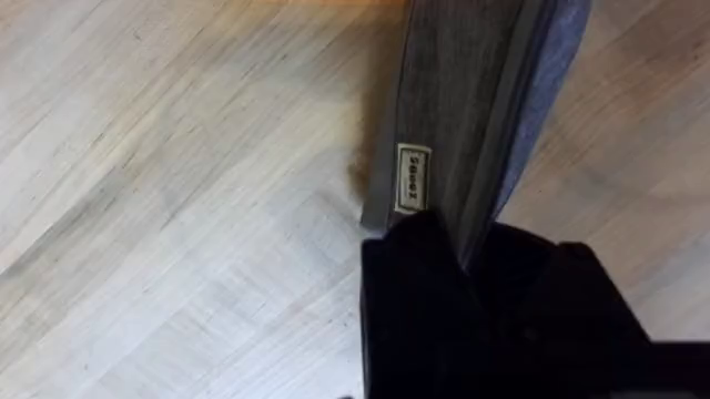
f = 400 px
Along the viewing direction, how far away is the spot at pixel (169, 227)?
Roughly 25.4 centimetres.
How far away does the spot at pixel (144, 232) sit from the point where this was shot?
25.4 centimetres from the camera.
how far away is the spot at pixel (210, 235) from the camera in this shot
Estimated at 25.6 centimetres.
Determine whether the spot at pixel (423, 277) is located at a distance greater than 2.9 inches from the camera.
Yes
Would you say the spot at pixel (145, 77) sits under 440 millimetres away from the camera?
Yes
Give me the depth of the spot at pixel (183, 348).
Its depth is about 27.3 centimetres.
